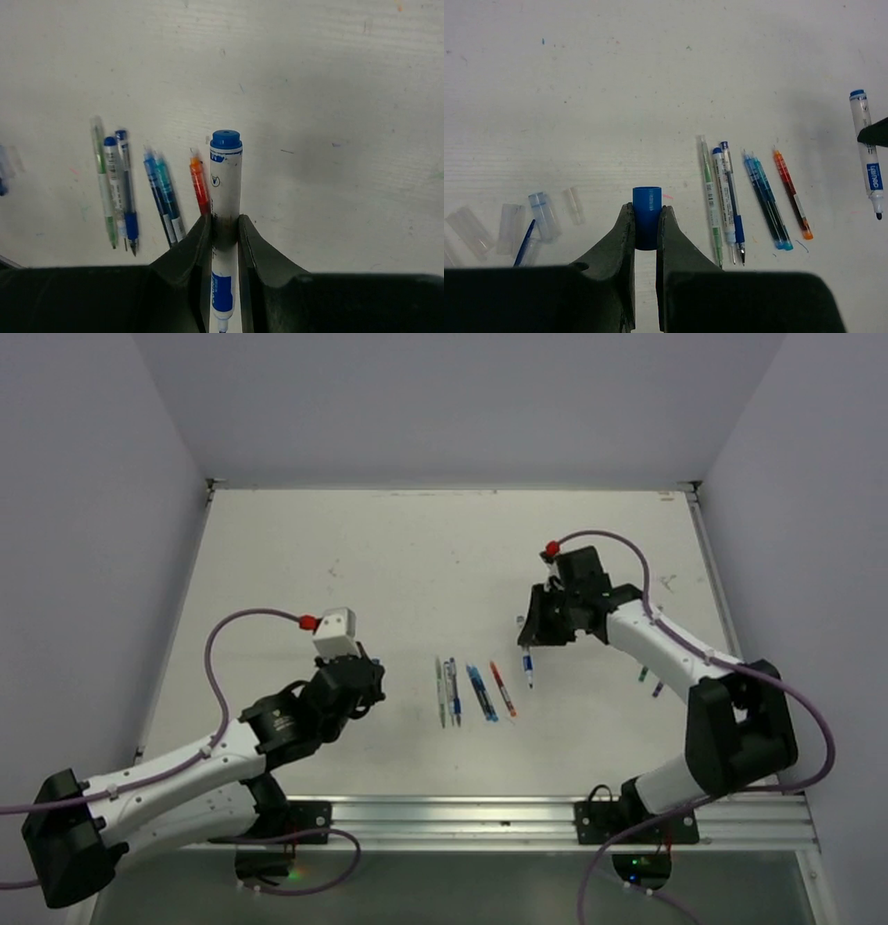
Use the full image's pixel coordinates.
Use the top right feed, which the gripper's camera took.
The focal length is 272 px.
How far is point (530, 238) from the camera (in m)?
0.227
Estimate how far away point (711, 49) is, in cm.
33.2
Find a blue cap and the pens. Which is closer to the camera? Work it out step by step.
Blue cap: pixel (647, 200), depth ≈ 13.3 cm
Pens: pixel (729, 198), depth ≈ 29.1 cm
Comparison: 13.3 < 29.1
Closer: blue cap
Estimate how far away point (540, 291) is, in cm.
3.3
